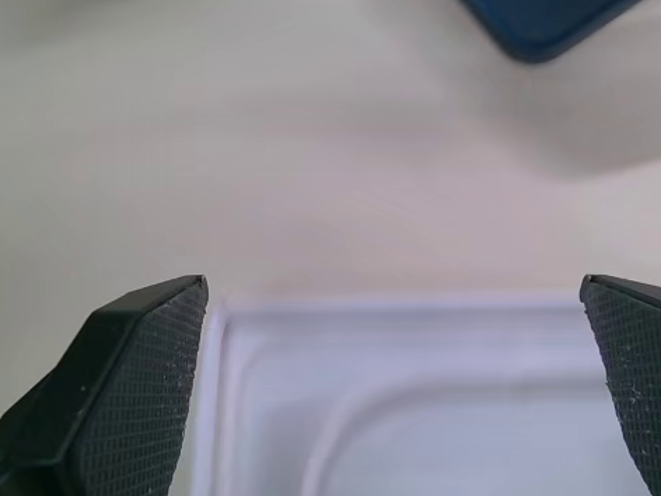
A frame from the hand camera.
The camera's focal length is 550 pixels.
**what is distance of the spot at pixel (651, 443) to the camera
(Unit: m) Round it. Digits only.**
0.08

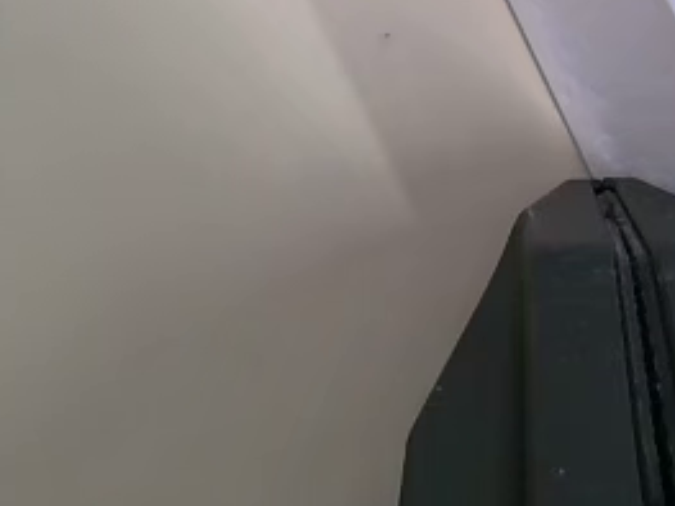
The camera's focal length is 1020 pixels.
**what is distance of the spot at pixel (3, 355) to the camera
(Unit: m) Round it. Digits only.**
0.08

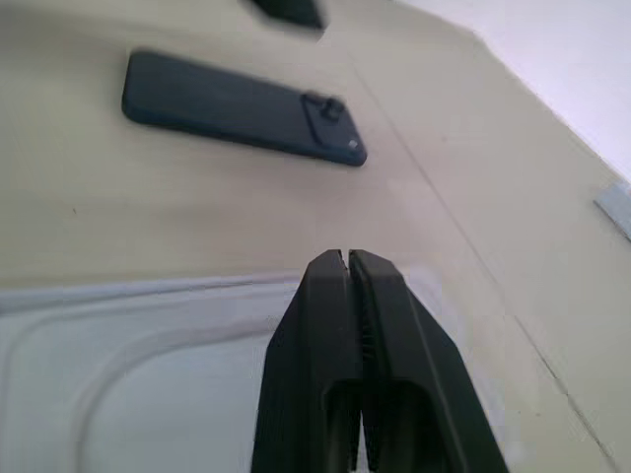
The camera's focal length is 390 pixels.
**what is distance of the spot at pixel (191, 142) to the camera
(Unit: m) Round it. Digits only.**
0.22

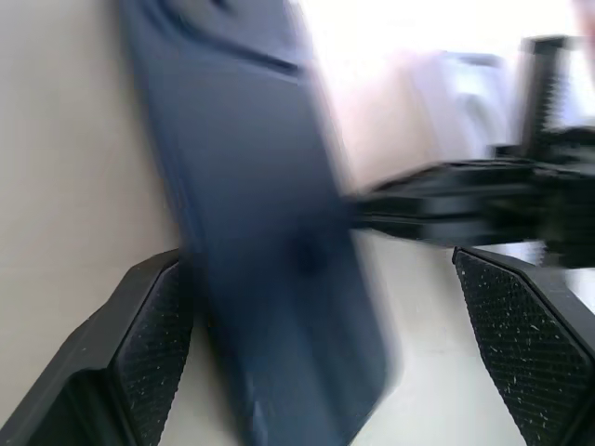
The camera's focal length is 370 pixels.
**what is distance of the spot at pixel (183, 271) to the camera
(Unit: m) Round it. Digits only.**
0.08

